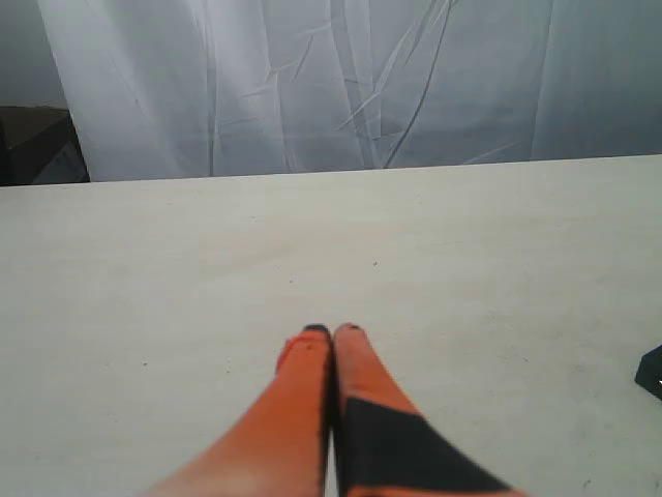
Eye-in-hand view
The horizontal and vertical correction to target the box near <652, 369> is 8.6 in to the right and 5.6 in down.
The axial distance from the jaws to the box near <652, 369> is 7.6 in.
